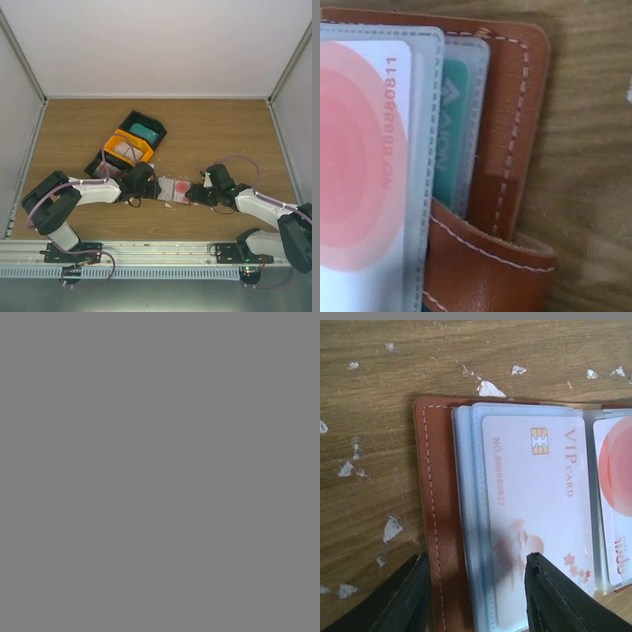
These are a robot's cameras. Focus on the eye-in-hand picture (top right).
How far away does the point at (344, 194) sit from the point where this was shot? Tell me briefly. About 10.1 centimetres.
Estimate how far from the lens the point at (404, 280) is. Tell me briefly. Maybe 9.4 centimetres.
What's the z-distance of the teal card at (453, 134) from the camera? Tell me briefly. 9.2 centimetres from the camera.
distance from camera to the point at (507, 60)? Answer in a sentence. It's roughly 9.2 centimetres from the lens.
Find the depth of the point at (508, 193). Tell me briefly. Looks like 9.4 centimetres.
